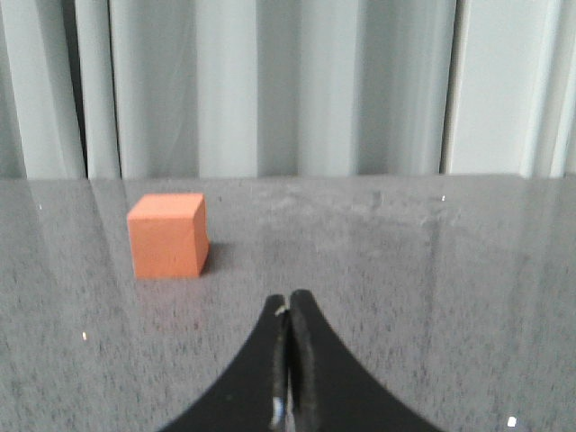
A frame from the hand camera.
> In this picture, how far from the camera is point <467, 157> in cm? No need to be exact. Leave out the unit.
68
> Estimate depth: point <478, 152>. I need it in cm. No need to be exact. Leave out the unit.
68
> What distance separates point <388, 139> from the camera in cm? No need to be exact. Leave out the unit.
68
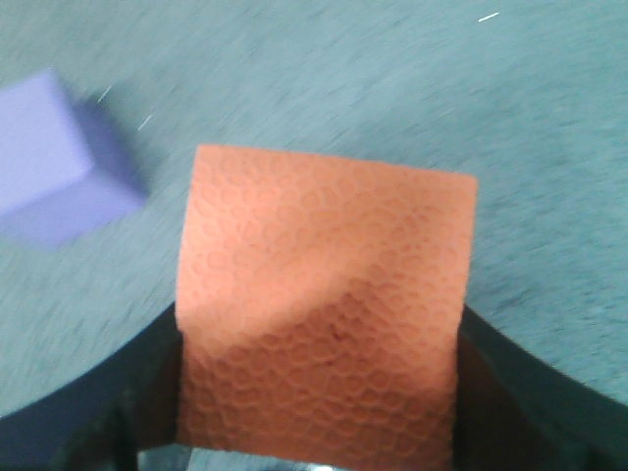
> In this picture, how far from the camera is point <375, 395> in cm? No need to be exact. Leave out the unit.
9
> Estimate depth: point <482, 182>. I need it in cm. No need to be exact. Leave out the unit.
20
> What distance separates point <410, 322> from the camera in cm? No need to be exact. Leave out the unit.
9
